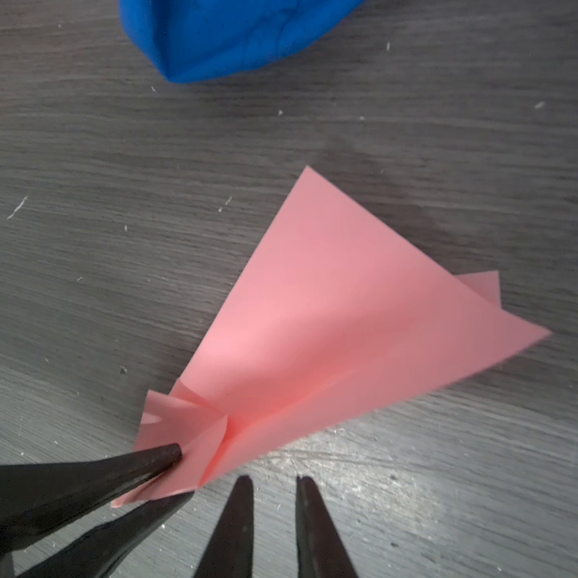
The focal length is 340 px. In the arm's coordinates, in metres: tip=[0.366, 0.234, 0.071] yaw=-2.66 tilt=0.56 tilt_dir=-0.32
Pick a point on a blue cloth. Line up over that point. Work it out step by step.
Blue cloth: at (201, 36)
Going straight down, the gripper lands at: (323, 417)
Gap right in the image ≈ -0.036 m
Gap up in the image ≈ 0.135 m
Image right, in the arm's axes = (cos(yaw), sin(yaw)) = (cos(-2.66), sin(-2.66)) = (-0.886, -0.463)
Image up, in the arm's axes = (-sin(yaw), cos(yaw)) = (0.463, -0.886)
Move = gap right × image right + gap up × image up = -0.036 × (-0.886, -0.463) + 0.135 × (0.463, -0.886) = (0.094, -0.103) m
Goal = tip + move = (0.366, 0.234) + (0.094, -0.103) = (0.460, 0.131) m
Distance to move = √(0.094² + (-0.103)²) = 0.139 m
Lined up already (within 0.02 m)? 0.139 ≥ 0.02, so no
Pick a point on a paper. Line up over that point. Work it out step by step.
Paper: at (362, 295)
Going straight down, the gripper lands at: (323, 417)
Gap right in the image ≈ 0.016 m
Gap up in the image ≈ 0.049 m
Image right, in the arm's axes = (cos(yaw), sin(yaw)) = (cos(-2.66), sin(-2.66)) = (-0.886, -0.463)
Image up, in the arm's axes = (-sin(yaw), cos(yaw)) = (0.463, -0.886)
Move = gap right × image right + gap up × image up = 0.016 × (-0.886, -0.463) + 0.049 × (0.463, -0.886) = (0.009, -0.051) m
Goal = tip + move = (0.366, 0.234) + (0.009, -0.051) = (0.375, 0.183) m
Distance to move = √(0.009² + (-0.051)²) = 0.052 m
Lined up already (within 0.02 m)? 0.052 ≥ 0.02, so no
